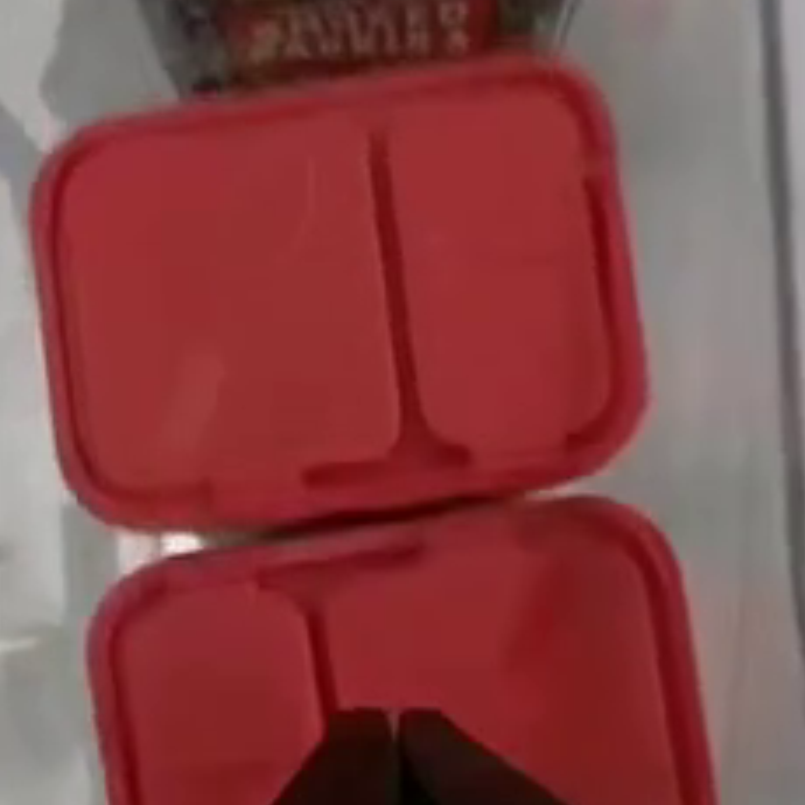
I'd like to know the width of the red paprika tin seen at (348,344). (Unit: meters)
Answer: 0.047 meters
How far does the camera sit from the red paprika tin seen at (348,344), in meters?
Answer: 0.121 meters
